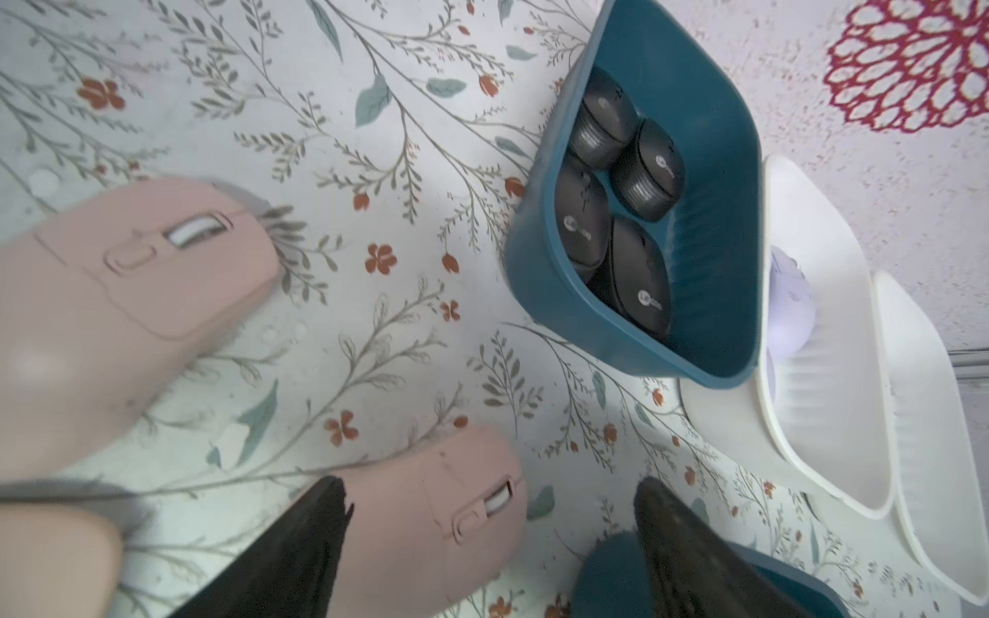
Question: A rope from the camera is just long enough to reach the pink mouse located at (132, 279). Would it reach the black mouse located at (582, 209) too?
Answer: no

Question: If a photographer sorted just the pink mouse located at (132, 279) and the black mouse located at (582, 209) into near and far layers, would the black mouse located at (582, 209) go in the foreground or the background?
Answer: the background

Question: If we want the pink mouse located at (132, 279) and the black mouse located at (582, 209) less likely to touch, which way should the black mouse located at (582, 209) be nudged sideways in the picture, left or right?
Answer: right

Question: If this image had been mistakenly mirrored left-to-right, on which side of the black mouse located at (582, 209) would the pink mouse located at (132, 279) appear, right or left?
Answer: right

